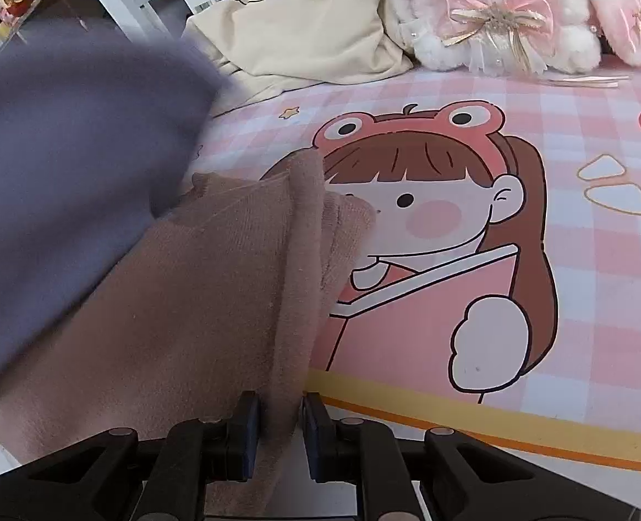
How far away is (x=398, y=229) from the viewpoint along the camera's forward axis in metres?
0.212

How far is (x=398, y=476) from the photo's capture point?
68 mm

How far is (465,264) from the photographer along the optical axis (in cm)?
18.2

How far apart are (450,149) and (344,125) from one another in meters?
0.093

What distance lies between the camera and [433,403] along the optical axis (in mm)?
146

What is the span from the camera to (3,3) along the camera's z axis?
16.36 inches

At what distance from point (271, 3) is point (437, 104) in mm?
231

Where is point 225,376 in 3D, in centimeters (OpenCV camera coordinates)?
(-3.5, 4.3, 14.7)

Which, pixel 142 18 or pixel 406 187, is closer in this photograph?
pixel 406 187

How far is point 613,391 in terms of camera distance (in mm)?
119

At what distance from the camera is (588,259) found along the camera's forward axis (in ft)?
0.518

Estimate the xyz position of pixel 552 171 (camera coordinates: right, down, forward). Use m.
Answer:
(0.128, -0.051, 0.198)

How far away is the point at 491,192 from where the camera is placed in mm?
205

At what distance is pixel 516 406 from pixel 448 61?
0.869 feet

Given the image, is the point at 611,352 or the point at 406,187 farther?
the point at 406,187

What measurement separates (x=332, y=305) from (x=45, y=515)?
159 millimetres

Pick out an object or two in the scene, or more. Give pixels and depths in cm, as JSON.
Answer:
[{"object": "sheet", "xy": [594, 226], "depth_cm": 16.7}, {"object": "pink plush rabbit", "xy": [495, 0], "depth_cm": 22.8}, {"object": "cream tote bag", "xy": [308, 28], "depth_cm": 35.8}]
